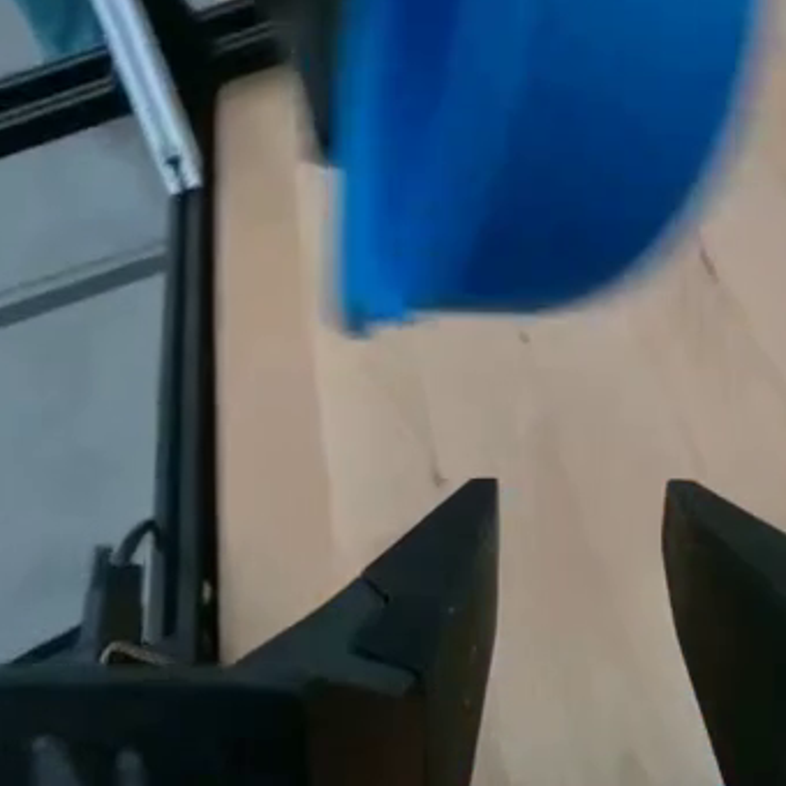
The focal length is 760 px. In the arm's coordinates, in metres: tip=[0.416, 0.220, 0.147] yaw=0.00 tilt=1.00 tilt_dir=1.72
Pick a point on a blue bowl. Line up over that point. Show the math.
Blue bowl: pixel (537, 123)
Spot straight below the gripper: (658, 718)
Error right in the image ~ 0.004 m
Error up in the image ~ 0.017 m
Image right, in the arm's axes = (cos(yaw), sin(yaw)) = (cos(0.00), sin(0.00)) = (1.000, 0.000)
Image up, in the arm's axes = (-sin(yaw), cos(yaw)) = (0.000, 1.000)
Move = error right * image right + error up * image up = 0.004 * (1.000, 0.000) + 0.017 * (0.000, 1.000) = (0.004, 0.017) m
New position = tip + move = (0.416, 0.220) + (0.004, 0.017) = (0.420, 0.237) m
Distance to move = sqrt(0.004**2 + 0.017**2) = 0.017 m
Lined up before the move (within 0.02 m)? 0.017 < 0.02, so yes
